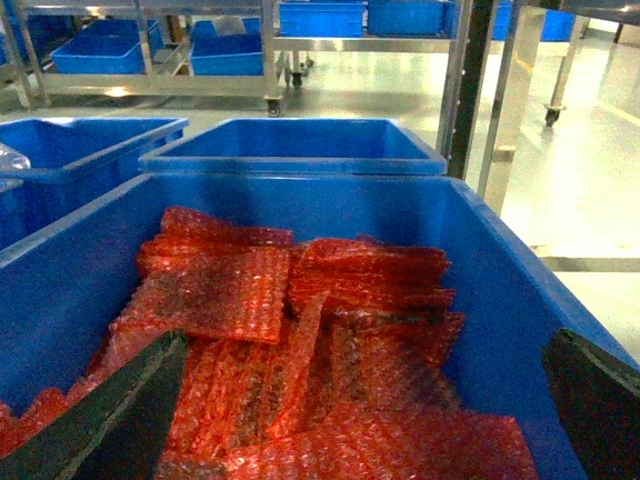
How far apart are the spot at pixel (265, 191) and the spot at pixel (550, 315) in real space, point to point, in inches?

Roughly 12.9 inches.

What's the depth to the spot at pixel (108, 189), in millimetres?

The camera is 612 millimetres from the spot at pixel (108, 189).

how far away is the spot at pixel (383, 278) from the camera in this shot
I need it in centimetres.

I'd estimate 40.8 centimetres.

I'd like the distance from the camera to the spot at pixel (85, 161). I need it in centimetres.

55.1 centimetres from the camera.

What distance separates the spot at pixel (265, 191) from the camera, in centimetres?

That's 49.0 centimetres.

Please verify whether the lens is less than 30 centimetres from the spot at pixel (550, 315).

yes

